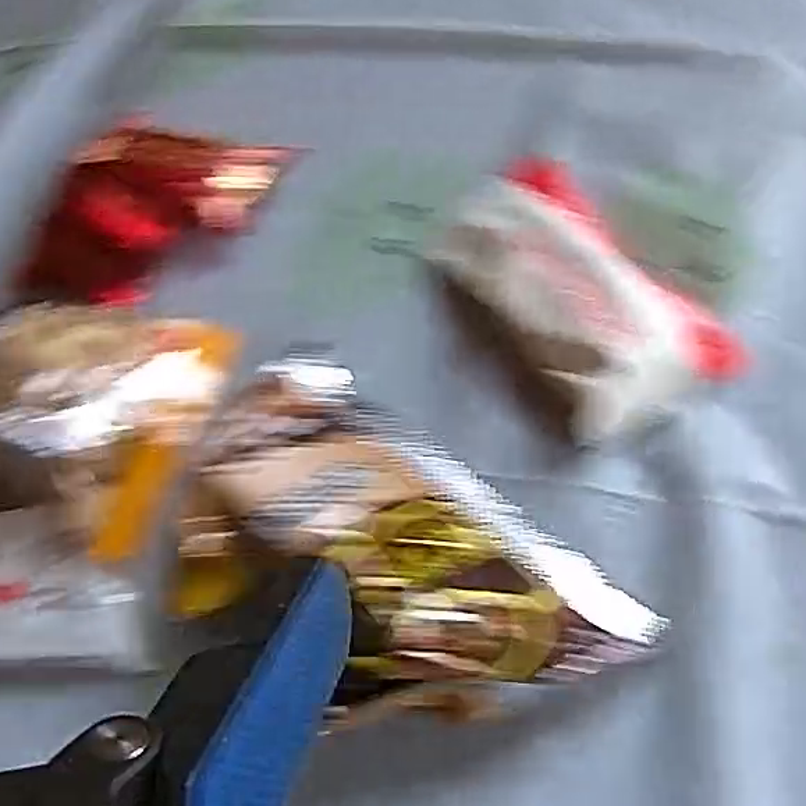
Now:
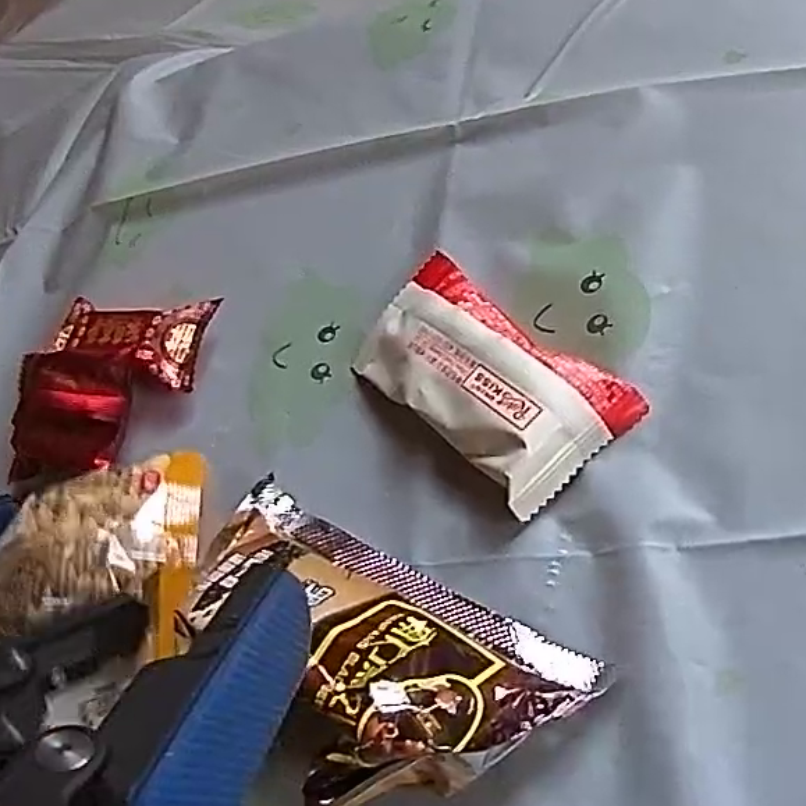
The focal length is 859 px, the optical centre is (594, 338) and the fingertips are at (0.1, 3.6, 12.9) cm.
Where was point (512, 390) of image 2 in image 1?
[607, 312]
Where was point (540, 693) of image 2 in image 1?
[582, 634]
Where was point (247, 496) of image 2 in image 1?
[286, 356]
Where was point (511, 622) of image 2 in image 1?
[564, 553]
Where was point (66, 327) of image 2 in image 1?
[109, 141]
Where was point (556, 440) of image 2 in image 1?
[642, 374]
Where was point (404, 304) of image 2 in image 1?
[504, 199]
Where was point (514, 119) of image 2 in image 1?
[645, 51]
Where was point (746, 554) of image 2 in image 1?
out of view
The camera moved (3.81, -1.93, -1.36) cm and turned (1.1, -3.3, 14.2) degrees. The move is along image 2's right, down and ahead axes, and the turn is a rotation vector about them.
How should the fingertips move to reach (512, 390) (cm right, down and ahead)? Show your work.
In image 1: (607, 312)
Lens distortion: small
Corrected for the turn = (607, 312) rotated by (-1.1, 3.3, -14.2) degrees = (651, 320)
Parallax in x = 651 − 512 = 139 px
Pixels from centre = 651 − 594 = 57 px
Depth = (focal length × move right − pixels from centre × move ahead) ÷ parallax = (859 × 3.81 − 57 × (-1.36)) ÷ 139 = (3272.79 − (-77.52)) ÷ 139 = 3350.31 ÷ 139 = 24.1 cm
Right of the camera = (x − centre x) × depth ÷ focal length = (512 − 594) × 24.1 ÷ 859 = -2.3 cm
Down from the camera = (y − centre y) × depth ÷ focal length = (390 − 338) × 24.1 ÷ 859 = 1.5 cm
From the fingertips = (right, down, depth) − fingertips = (-2.3, 1.5, 24.1) − (0.1, 3.6, 12.9) = (-2.4, -2.1, 11.2) cm
If I closed now, would that point be between the fingertips? no
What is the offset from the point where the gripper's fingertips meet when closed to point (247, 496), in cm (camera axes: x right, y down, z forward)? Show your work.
In image 1: (286, 356)
Lens distortion: too large to triangulate
Depth ≈ 24.0 cm
Right of the camera ≈ -10.4 cm
Down from the camera ≈ 4.7 cm
From the fingertips = (right, down, depth) − fingertips = (-10.4, 4.7, 24.0) − (0.1, 3.6, 12.9) = (-10.5, 1.1, 11.1) cm
If I closed now, would that point be between the fingertips? no
